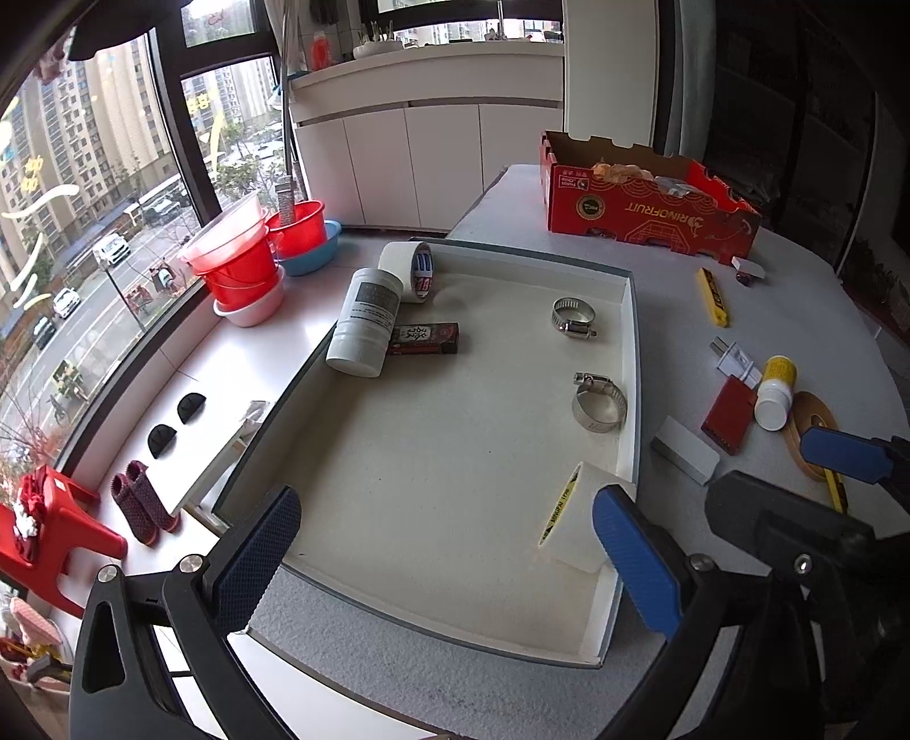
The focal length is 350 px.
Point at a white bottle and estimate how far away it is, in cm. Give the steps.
Pixel: (358, 345)
Edges: (340, 314), (391, 329)
Size in the image = √((391 − 340)² + (329 − 314)²) = 53 px
Actual size ≈ 3.6 cm
Distance = focal length × actual size / size in the image = 350 × 3.6 / 53 = 23.8 cm
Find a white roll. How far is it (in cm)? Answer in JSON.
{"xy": [409, 260], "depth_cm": 25.4}
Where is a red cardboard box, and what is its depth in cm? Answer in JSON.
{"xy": [718, 224], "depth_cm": 29.4}
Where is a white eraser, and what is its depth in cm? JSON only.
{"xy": [674, 440], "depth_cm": 18.6}
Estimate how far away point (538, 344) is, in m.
0.253
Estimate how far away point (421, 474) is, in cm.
19.6
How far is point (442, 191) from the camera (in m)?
1.216
